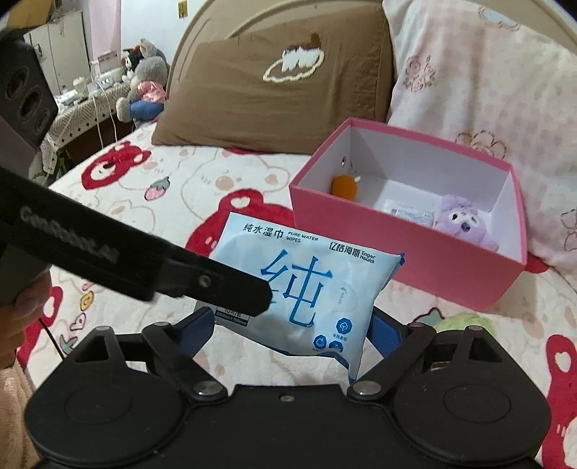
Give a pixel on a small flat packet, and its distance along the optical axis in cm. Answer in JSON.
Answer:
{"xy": [408, 211], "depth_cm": 36.4}

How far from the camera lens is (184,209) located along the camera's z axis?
46.7cm

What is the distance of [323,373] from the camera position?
10.14 inches

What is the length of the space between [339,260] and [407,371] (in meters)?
0.075

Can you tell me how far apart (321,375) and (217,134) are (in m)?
0.553

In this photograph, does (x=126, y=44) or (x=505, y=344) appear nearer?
(x=505, y=344)

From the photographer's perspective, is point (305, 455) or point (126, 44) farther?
point (126, 44)

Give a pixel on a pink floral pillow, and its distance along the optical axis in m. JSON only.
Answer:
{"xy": [480, 79], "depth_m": 0.277}

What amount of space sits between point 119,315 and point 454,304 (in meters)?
0.446

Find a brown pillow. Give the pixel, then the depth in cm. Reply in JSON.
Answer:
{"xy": [274, 94], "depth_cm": 49.3}

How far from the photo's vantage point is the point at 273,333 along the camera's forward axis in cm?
13.4

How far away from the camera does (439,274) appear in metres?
0.271

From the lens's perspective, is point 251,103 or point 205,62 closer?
point 251,103

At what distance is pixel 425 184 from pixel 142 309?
0.483 metres

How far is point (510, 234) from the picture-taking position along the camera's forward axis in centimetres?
25.0

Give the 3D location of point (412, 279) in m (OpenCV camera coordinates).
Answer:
(0.154, 0.036, 0.305)

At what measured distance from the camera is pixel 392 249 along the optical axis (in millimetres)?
287

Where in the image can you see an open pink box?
[404, 260]

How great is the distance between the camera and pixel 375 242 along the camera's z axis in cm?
29.4

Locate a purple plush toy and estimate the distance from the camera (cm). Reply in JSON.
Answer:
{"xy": [463, 226], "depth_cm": 31.6}

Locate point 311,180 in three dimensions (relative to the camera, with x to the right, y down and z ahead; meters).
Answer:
(0.033, -0.093, 0.350)

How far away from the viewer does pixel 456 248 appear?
0.755ft
